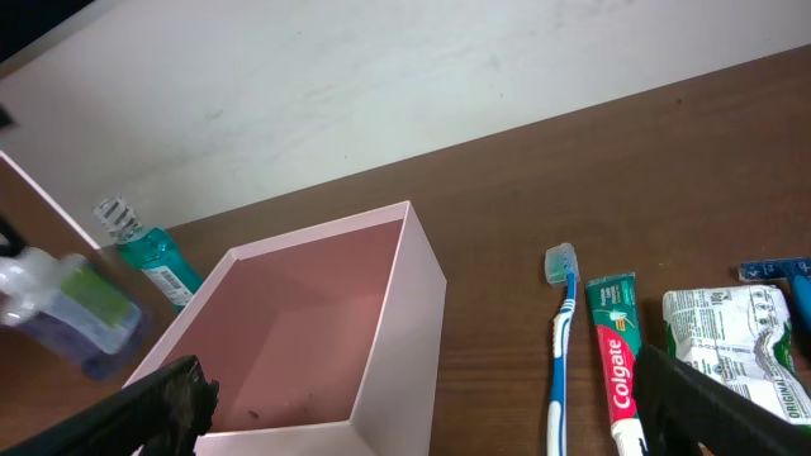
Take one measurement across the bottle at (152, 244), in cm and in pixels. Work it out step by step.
Real size ≈ 5.0 cm
Opposite edges: (132, 265), (164, 232)
Size in the image = √((164 − 132)² + (265 − 232)²) = 46 px
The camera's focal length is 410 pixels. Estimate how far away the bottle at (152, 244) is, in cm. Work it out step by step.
Depth = focal length × real size / size in the image = 410 × 5.0 / 46 = 44.6 cm
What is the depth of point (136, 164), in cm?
78.7
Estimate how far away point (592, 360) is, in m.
0.262
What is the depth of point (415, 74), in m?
0.581
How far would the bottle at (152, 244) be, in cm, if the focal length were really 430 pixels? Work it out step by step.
Depth = focal length × real size / size in the image = 430 × 5.0 / 46 = 46.7 cm
